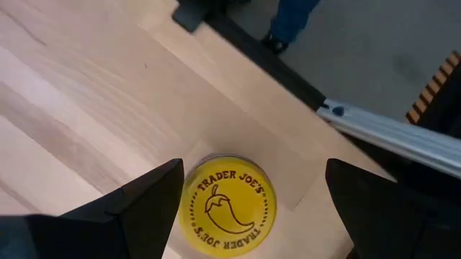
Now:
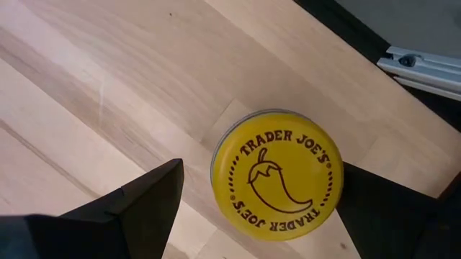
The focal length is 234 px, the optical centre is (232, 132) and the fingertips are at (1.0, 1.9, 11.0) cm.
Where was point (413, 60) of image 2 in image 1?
[342, 111]
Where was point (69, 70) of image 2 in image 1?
[48, 110]
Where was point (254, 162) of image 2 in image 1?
[209, 195]
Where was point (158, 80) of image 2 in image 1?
[132, 121]
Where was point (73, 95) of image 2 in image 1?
[50, 133]
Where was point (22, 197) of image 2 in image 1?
out of view
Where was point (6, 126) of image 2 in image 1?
out of view
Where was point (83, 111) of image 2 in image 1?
[58, 149]
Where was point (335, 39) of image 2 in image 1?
[284, 91]
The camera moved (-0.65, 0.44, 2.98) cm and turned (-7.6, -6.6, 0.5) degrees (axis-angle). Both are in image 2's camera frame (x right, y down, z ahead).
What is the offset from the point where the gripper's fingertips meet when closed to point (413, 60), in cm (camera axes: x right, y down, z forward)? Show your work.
Match in image 1: (342, 111)
Lens distortion: small
Corrected for the turn = (342, 111) rotated by (7.6, 6.6, -0.5) degrees = (380, 75)
Parallax in x = 380 - 413 = -33 px
Pixels from centre = 380 - 232 = 148 px
Depth = (focal length * move right - pixels from centre * move ahead) / parallax = (234 * (-0.65) - 148 * 2.98) / (-33) = (-152.1 - 441.04) / (-33) = -593.14 / (-33) = 18.0 cm
Right of the camera ~ 14.1 cm
Down from the camera ~ -5.6 cm
Offset = (right, down, depth) - fingertips = (14.1, -5.6, 18.0) - (1.0, 1.9, 11.0) = (13.1, -7.5, 7.0) cm
Would closing now pinch that exact spot? no
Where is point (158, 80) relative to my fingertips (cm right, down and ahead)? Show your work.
Match in image 1: (132, 121)
Lens distortion: small, but the parallax is too slight for a reliable depth
Depth by eye ~ 18.9 cm
Right of the camera = (x - centre x) * depth / focal length = (158 - 232) * 18.9 / 234 = -6.0 cm
Down from the camera = (y - centre y) * depth / focal length = (80 - 132) * 18.9 / 234 = -4.2 cm
Offset = (right, down, depth) - fingertips = (-6.0, -4.2, 18.9) - (1.0, 1.9, 11.0) = (-7.0, -6.1, 7.9) cm
Would closing now pinch that exact spot? no
